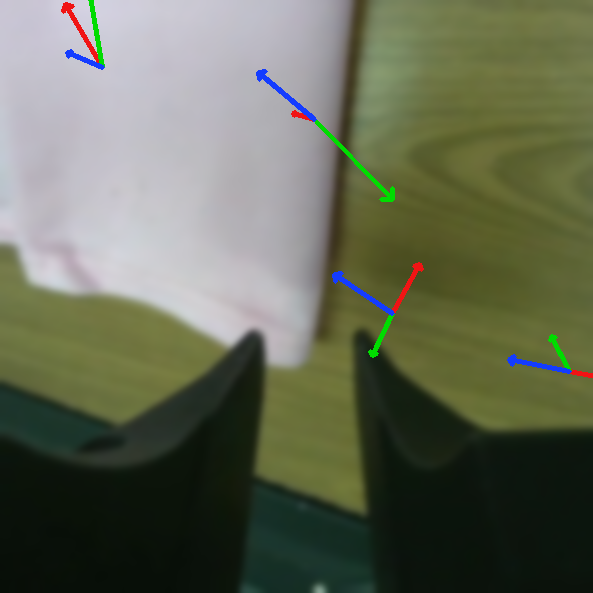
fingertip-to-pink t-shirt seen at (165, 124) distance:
7.8 centimeters
